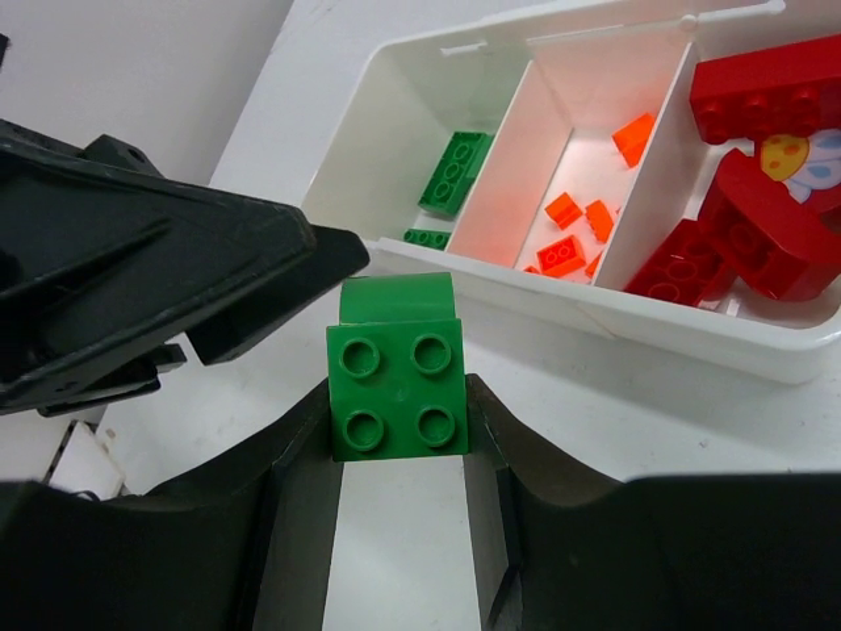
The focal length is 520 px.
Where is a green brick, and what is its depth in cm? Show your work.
Pixel: (444, 193)
Edges: (436, 211), (475, 133)
Size in pixels = sqrt((475 - 436)^2 + (211 - 133)^2) = 87 px
Physical size ≈ 6.6 cm
Depth = focal length * physical size / size in pixels = 520 * 6.6 / 87 = 39.4 cm
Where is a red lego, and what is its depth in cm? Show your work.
Pixel: (754, 95)
Edges: (761, 50), (778, 133)
Size in pixels = sqrt((778 - 761)^2 + (133 - 50)^2) = 85 px
Physical size ≈ 3.4 cm
Depth = focal length * physical size / size in pixels = 520 * 3.4 / 85 = 20.8 cm
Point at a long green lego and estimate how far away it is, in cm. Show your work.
Pixel: (396, 354)
Edges: (329, 371), (463, 363)
Size in pixels = sqrt((463 - 329)^2 + (371 - 363)^2) = 134 px
Physical size ≈ 3.3 cm
Depth = focal length * physical size / size in pixels = 520 * 3.3 / 134 = 12.8 cm
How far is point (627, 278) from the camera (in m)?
0.237
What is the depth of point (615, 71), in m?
0.266
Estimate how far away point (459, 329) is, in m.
0.130
